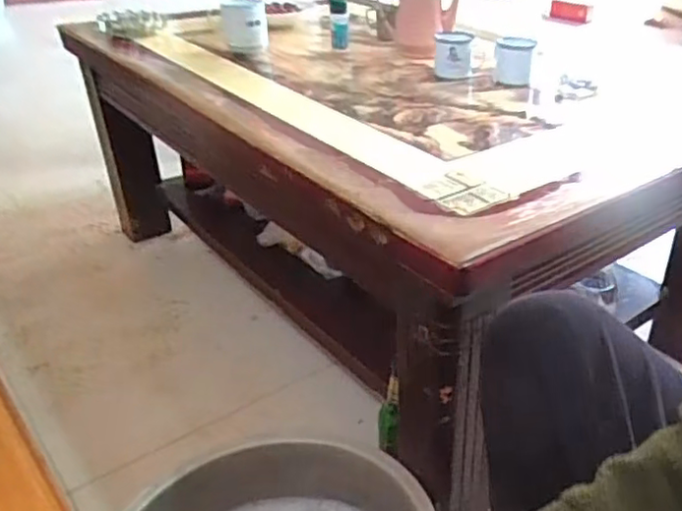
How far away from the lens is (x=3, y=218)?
1.953 meters

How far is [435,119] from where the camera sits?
103.0cm

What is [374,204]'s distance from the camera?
76.2cm

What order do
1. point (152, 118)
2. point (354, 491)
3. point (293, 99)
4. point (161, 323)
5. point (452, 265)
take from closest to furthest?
point (452, 265)
point (354, 491)
point (293, 99)
point (152, 118)
point (161, 323)

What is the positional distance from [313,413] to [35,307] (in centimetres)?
74.2

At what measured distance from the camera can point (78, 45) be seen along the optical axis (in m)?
1.530

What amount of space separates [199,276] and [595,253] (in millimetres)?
1084

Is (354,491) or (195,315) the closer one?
(354,491)

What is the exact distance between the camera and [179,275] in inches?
66.06

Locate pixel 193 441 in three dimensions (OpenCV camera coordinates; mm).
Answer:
(-252, 330, 1194)

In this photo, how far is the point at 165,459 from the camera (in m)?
1.173

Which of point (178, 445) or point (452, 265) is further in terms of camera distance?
point (178, 445)

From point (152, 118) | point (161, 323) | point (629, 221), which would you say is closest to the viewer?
point (629, 221)

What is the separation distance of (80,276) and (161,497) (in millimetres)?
904

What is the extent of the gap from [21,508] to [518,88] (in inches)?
38.64

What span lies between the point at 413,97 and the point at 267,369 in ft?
2.242

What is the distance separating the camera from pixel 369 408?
1210 millimetres

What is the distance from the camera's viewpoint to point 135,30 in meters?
1.493

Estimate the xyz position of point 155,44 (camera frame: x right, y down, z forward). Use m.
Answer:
(-0.369, -0.433, 1.453)

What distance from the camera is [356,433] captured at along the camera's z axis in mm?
1178

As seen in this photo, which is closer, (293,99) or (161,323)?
(293,99)

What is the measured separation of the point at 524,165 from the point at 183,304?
2.844ft

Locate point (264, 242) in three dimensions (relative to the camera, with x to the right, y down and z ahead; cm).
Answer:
(-16.0, -2.7, 148.2)
